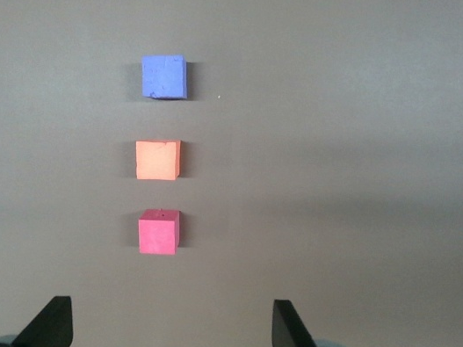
Operator: Across, is the purple-blue cube @ <164, 77> bigger than 0.03 m? (Y/N)
Robot: Y
Operator: Quick one: depth of the purple-blue cube @ <164, 77>, in metres?
Robot: 0.502 m
Operator: How far into the scene is the pinkish-red cube @ <158, 232>, counting from the camera, in metres?
Robot: 0.557 m
Operator: Where along the depth axis is the orange block, counting from the camera, in metres?
Robot: 0.529 m
